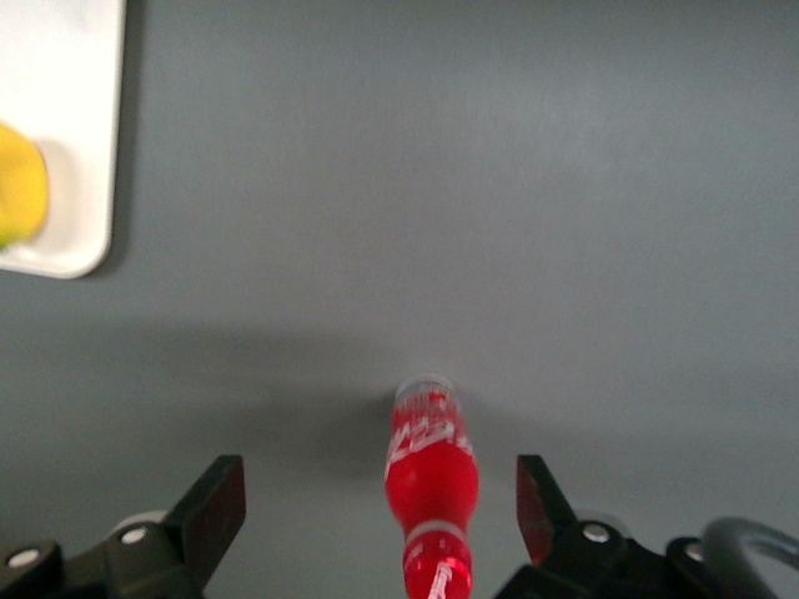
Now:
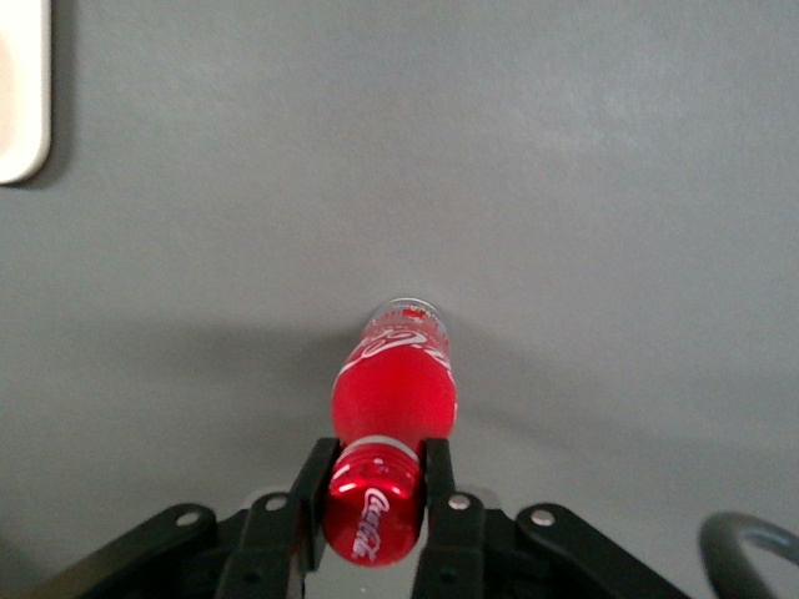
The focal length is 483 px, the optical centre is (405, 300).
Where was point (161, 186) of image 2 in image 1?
[206, 279]
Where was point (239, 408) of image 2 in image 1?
[267, 463]
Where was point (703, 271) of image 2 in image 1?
[647, 353]
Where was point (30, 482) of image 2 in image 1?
[77, 528]
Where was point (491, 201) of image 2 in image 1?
[481, 297]
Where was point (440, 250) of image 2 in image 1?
[440, 335]
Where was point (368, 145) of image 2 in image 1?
[383, 250]
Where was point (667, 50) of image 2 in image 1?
[619, 184]
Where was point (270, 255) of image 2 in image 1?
[298, 337]
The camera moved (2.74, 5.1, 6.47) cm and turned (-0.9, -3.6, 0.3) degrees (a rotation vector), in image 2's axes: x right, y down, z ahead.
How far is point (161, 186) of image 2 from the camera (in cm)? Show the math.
Match in image 1: (206, 279)
Lens distortion: small
Without the rotation = (206, 279) rotated by (0.9, 3.6, -0.3) degrees = (240, 273)
Shift in y = 273 - 186 = 87 px
Pixels from centre = 273 - 300 = -27 px
Depth = (focal length * move down - pixels from centre * move ahead) / shift = (483 * 5.1 - (-27) * 6.47) / 87 = (2463.3 - (-174.69)) / 87 = 2637.99 / 87 = 30.3 cm
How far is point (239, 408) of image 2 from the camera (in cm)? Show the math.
Match in image 1: (267, 463)
Lens distortion: small
Without the rotation = (267, 463) rotated by (0.9, 3.6, -0.3) degrees = (301, 453)
Shift in x = 301 - 239 = 62 px
Pixels from centre = 301 - 405 = -104 px
Depth = (focal length * move right - pixels from centre * move ahead) / shift = (483 * 2.74 - (-104) * 6.47) / 62 = (1323.42 - (-672.88)) / 62 = 1996.3 / 62 = 32.2 cm
